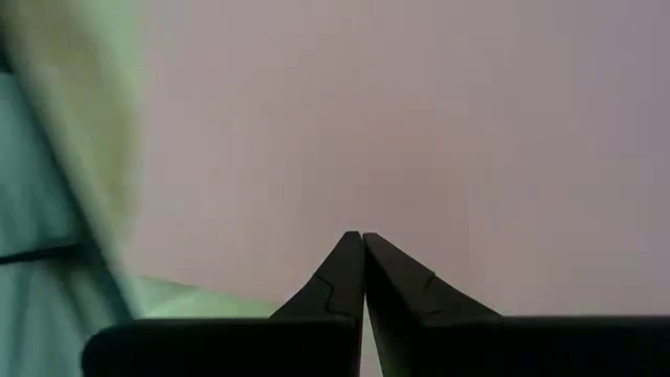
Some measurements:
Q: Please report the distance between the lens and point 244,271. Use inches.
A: 6.5 inches
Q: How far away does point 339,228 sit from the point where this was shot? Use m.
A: 0.152 meters
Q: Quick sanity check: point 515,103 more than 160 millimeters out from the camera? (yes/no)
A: no
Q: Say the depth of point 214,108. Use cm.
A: 16.6 centimeters
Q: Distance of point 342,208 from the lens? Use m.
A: 0.151 meters
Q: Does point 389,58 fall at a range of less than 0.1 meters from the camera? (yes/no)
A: no
